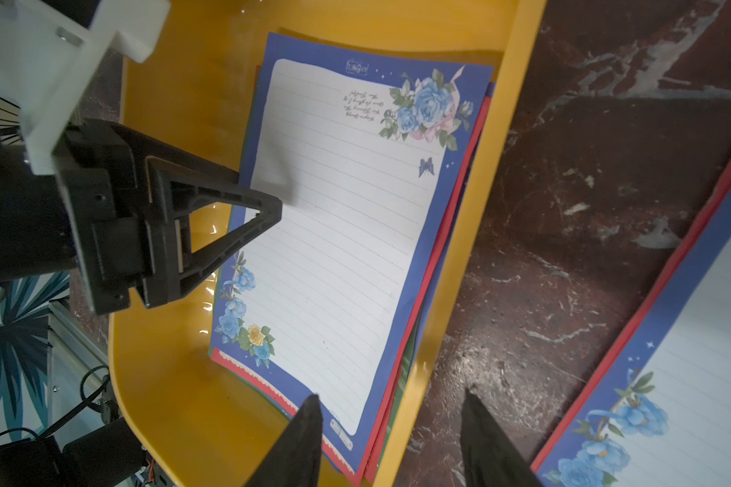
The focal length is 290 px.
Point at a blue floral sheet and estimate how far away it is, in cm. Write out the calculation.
Pixel: (341, 213)
Endpoints: (291, 413), (382, 55)
Span in pixels = √((382 - 291)² + (413 - 55)²) = 369 px
True span ≈ 25.7 cm
Depth = focal length × true span / span in pixels = 290 × 25.7 / 369 = 20.2 cm
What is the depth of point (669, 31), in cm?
12.8
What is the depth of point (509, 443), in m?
0.073
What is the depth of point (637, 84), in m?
0.134
